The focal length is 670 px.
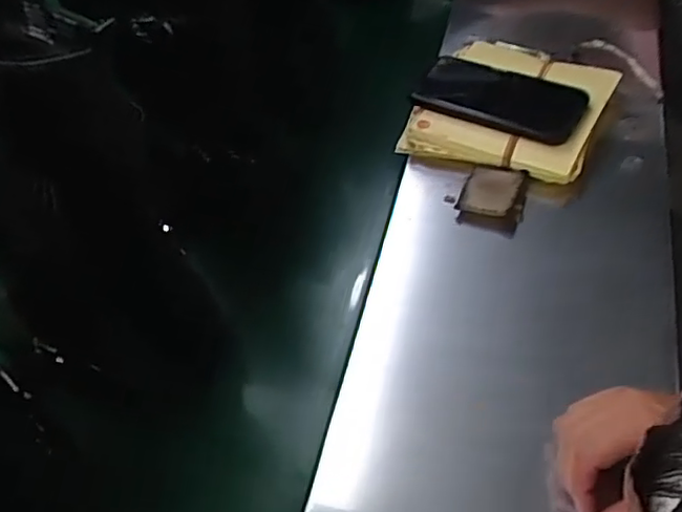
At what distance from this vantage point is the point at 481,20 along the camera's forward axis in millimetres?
1174

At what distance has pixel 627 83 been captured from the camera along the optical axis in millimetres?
716

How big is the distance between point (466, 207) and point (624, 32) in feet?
1.975

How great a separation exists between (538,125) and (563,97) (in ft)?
0.180

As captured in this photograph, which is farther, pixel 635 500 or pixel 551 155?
pixel 551 155

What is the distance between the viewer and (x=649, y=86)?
2.371ft

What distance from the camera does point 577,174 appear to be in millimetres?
627

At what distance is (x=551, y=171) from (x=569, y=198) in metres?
0.038

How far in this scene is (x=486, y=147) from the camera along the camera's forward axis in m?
0.658

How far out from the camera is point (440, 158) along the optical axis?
2.209ft

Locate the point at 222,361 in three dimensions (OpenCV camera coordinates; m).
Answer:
(-0.114, 0.102, 0.644)

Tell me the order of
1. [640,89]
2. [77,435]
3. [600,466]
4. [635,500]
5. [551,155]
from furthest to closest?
[640,89], [551,155], [77,435], [600,466], [635,500]

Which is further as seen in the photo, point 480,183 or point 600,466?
point 480,183

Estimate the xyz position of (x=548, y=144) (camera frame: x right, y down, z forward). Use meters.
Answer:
(0.199, -0.107, 0.639)

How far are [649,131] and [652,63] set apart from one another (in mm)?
418

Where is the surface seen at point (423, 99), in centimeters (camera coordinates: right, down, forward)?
(8.5, -16.2, 68.9)

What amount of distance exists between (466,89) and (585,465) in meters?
0.402

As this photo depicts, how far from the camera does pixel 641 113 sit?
72.0 cm

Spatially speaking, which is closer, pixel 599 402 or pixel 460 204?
pixel 599 402

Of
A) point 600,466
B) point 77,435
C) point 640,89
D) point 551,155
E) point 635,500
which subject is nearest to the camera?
point 635,500

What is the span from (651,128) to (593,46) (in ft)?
0.416

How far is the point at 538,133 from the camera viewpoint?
2.118 feet

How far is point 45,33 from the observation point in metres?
0.408
